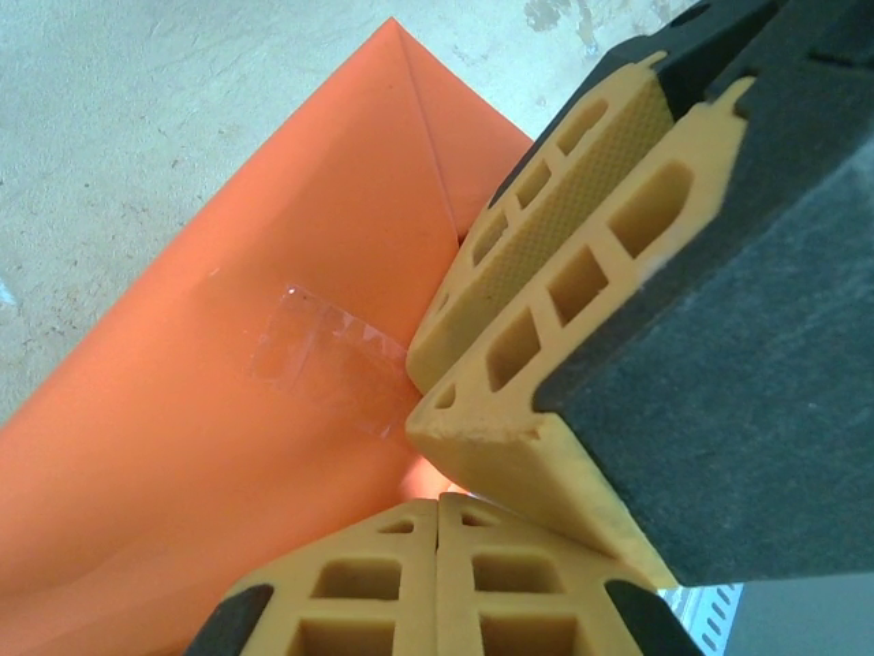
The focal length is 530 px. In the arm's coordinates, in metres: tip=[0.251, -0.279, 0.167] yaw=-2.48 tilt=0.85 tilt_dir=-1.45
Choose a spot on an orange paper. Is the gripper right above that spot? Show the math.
Orange paper: at (220, 427)
Going straight down, the gripper lands at: (436, 518)
Error right in the image ≈ -0.037 m
Error up in the image ≈ 0.015 m
Image right, in the arm's axes = (cos(yaw), sin(yaw)) = (cos(-2.48), sin(-2.48)) = (-0.789, -0.614)
Image up, in the arm's axes = (-sin(yaw), cos(yaw)) = (0.614, -0.789)
Move = error right · image right + error up · image up = -0.037 · (-0.789, -0.614) + 0.015 · (0.614, -0.789) = (0.038, 0.011) m
Goal = tip + move = (0.251, -0.279) + (0.038, 0.011) = (0.289, -0.268) m
Length of the move = √(0.038² + 0.011²) = 0.040 m
Lined up (within 0.02 m)? 0.040 ≥ 0.02, so no
